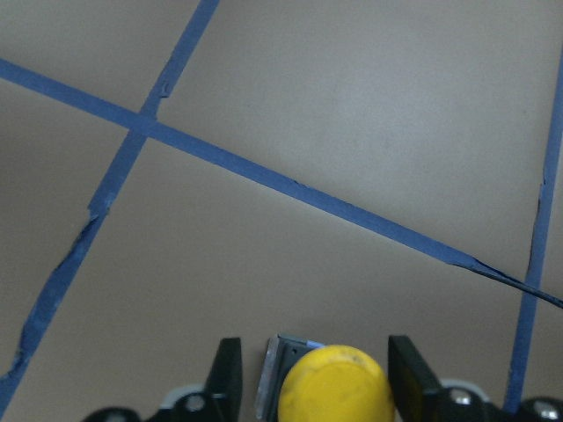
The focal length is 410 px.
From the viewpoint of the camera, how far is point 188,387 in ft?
0.62

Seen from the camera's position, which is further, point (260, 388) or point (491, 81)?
point (491, 81)

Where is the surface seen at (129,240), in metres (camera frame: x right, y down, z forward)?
(-0.075, 0.014, 0.200)

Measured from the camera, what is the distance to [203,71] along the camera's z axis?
0.23m

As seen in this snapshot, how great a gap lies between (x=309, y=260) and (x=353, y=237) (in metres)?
0.03

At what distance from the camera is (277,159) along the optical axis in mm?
226

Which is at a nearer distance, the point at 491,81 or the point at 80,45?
the point at 80,45

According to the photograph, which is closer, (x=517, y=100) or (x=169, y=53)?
(x=169, y=53)

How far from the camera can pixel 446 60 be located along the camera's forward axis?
266mm

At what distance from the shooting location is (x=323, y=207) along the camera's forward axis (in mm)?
224

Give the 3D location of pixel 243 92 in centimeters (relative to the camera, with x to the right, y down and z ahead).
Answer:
(-2.3, -6.7, 23.2)

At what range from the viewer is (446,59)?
0.873 feet

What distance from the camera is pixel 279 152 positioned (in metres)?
0.23

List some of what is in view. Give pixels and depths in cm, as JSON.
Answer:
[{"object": "yellow button", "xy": [339, 382], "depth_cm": 12.6}]

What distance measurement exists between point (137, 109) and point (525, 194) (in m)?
0.23

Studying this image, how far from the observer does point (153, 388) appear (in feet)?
0.61

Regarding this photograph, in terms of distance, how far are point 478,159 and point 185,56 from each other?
0.609ft

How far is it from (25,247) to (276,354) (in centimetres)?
12.6
